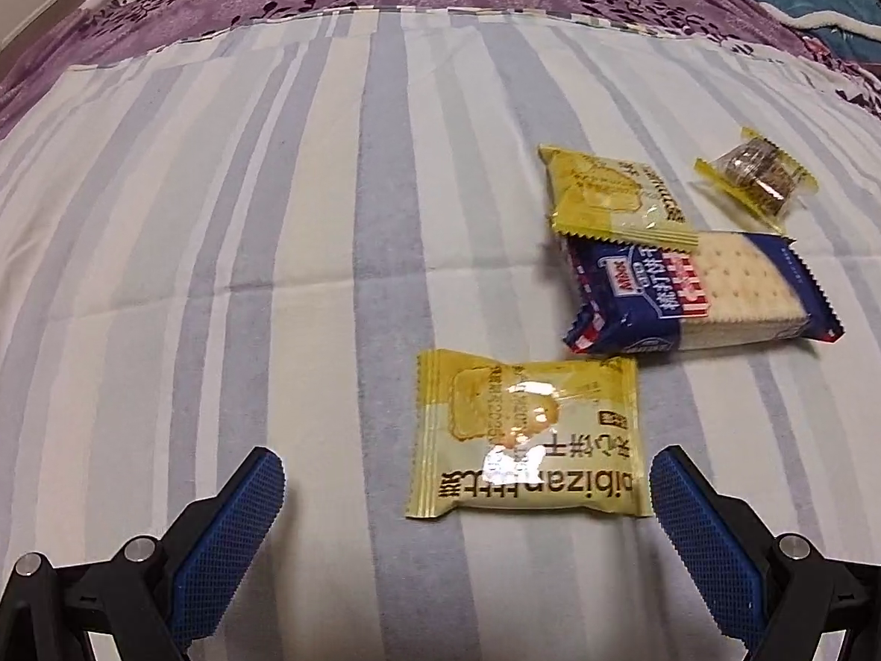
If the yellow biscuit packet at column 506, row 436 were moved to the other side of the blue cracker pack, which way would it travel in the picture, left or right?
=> right
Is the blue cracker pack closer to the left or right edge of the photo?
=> right
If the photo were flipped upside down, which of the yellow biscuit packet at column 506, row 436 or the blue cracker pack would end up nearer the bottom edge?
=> the blue cracker pack
